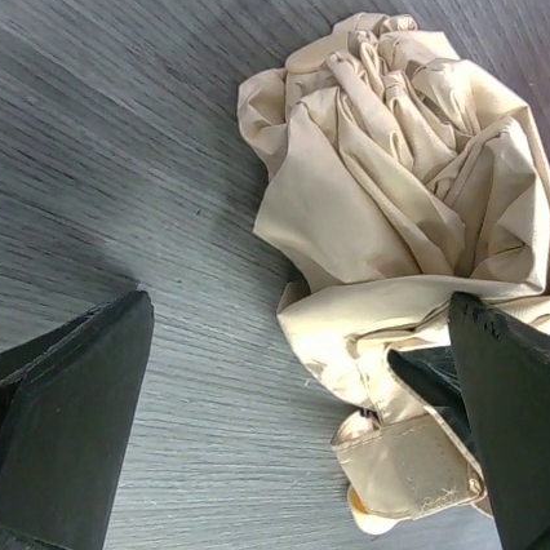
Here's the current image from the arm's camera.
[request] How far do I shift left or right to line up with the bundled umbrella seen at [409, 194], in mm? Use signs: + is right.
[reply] 29
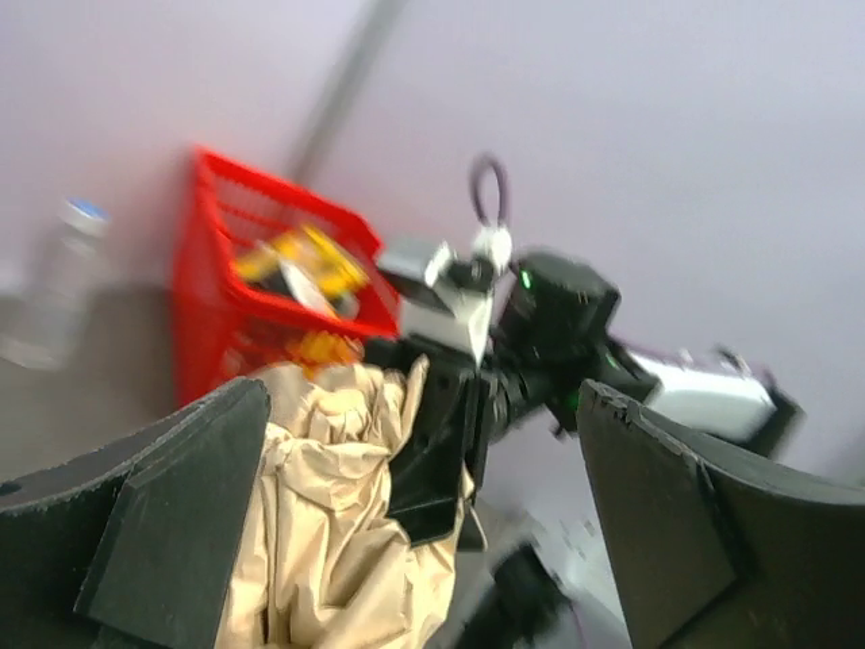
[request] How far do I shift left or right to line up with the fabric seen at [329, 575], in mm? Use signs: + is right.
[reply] -46
